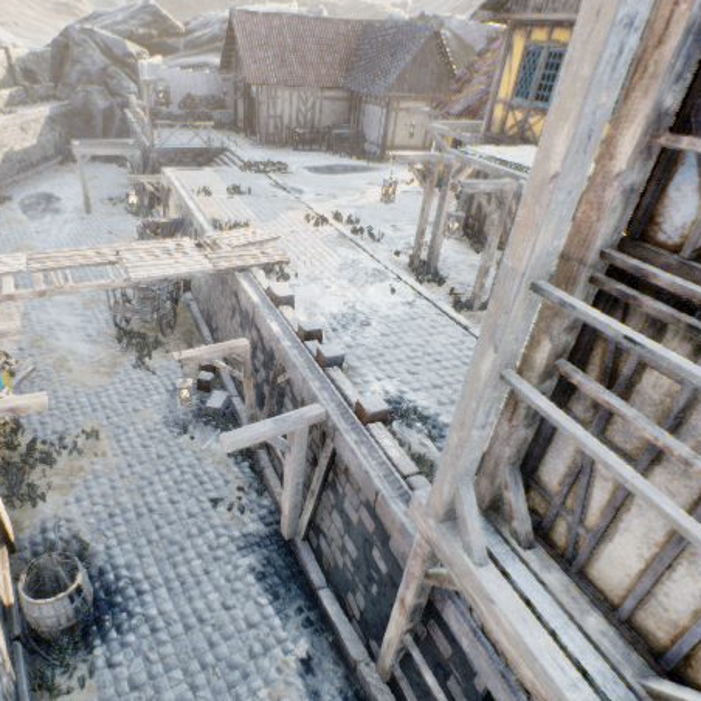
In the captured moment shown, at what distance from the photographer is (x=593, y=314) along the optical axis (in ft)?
11.6

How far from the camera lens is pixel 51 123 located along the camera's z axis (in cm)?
3282

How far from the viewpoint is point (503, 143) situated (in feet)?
52.4

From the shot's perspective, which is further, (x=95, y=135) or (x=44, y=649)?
(x=95, y=135)

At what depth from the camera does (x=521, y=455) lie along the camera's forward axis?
5.25 m

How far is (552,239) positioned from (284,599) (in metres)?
7.66

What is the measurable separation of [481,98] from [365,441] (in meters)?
18.0

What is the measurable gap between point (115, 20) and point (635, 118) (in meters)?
48.3

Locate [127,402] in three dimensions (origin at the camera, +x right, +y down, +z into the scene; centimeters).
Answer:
(-609, 144, 1291)

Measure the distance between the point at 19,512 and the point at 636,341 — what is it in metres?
11.1

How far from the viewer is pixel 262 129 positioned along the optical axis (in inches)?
1091

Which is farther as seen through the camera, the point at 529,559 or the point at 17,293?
the point at 17,293

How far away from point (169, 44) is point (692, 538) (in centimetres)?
4953

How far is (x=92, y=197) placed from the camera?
2797 centimetres

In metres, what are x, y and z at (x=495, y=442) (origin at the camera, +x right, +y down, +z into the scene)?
(1.48, 0.98, 5.26)

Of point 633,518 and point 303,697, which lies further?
point 303,697

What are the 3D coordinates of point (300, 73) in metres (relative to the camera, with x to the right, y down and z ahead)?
(-2.85, -14.72, 27.59)

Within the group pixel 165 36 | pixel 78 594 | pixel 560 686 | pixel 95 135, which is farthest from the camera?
pixel 165 36

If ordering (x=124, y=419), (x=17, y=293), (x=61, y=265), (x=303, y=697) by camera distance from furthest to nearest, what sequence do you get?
(x=124, y=419) > (x=61, y=265) > (x=17, y=293) > (x=303, y=697)

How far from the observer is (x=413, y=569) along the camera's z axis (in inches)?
231

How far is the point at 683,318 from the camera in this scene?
3634mm

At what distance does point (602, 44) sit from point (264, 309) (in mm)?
8884

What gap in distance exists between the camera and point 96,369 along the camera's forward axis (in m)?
14.0
